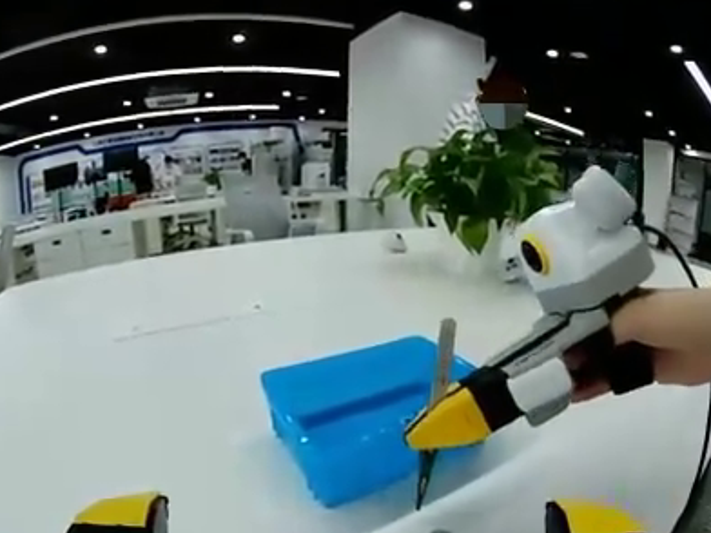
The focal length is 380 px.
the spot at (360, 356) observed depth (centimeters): 33.6
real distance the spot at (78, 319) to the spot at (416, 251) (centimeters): 81.3
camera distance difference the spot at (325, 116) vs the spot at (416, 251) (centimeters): 410.0
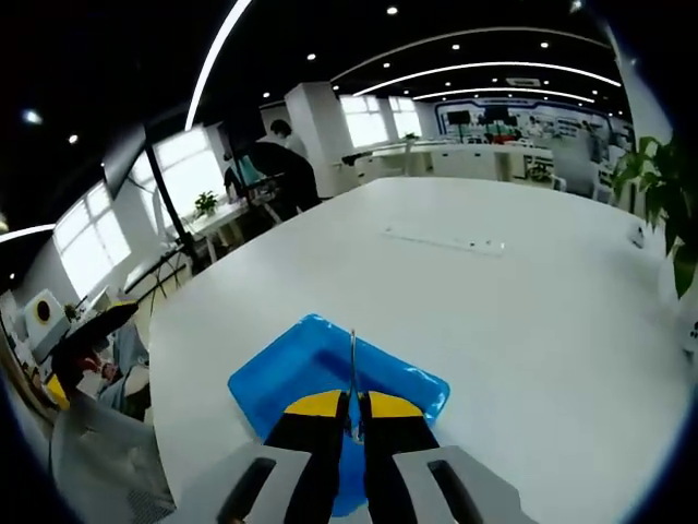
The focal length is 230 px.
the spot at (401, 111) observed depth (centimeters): 513.6
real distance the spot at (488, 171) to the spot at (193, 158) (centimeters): 451.5
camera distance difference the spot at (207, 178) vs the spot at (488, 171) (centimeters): 141.4
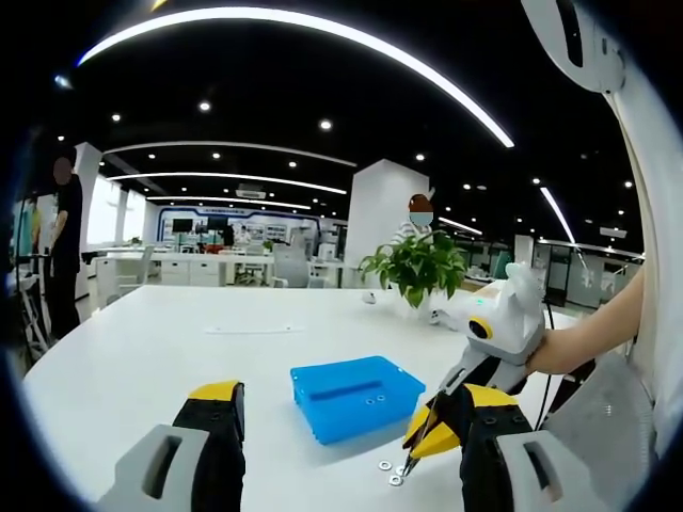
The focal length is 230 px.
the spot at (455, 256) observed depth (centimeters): 76.9
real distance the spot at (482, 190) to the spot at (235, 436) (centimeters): 475.3
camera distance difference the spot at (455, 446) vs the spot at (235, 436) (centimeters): 8.6
